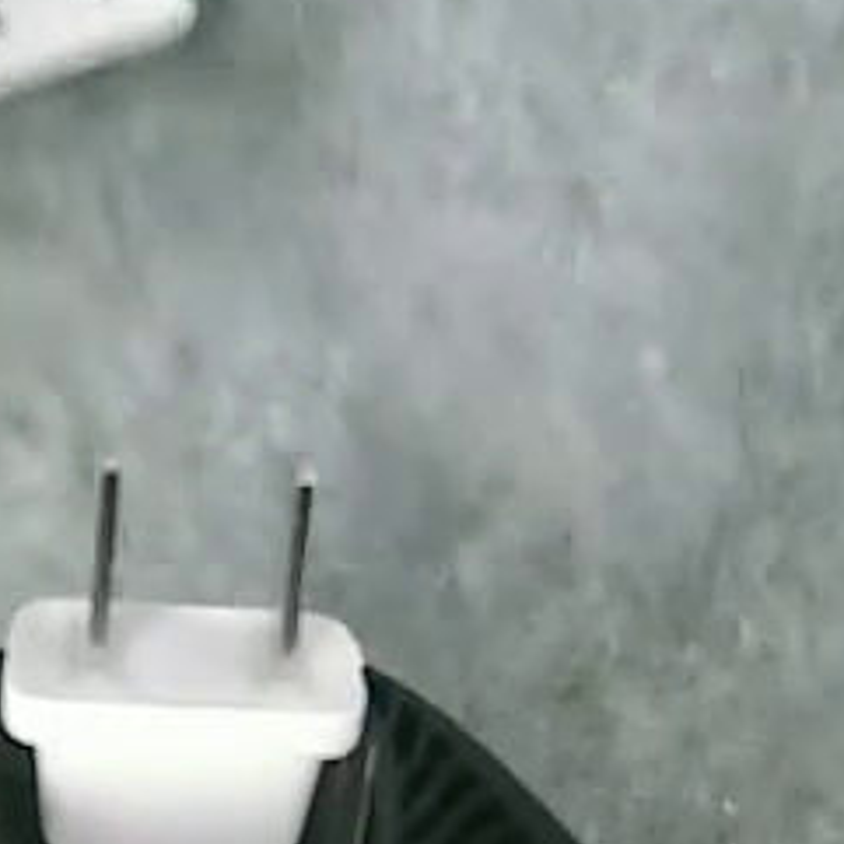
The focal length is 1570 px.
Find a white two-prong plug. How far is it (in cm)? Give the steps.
Position in the image: (183, 730)
Opposite edges: (42, 803), (362, 714)
Span in the image = sqrt((362 - 42)**2 + (803 - 714)**2) = 332 px
Physical span ~ 2.6 cm
Depth = focal length * physical span / span in the image = 1570 * 2.6 / 332 = 12.3 cm
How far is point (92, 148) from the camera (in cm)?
18.4
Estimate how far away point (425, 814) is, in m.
0.114
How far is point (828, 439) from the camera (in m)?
0.213
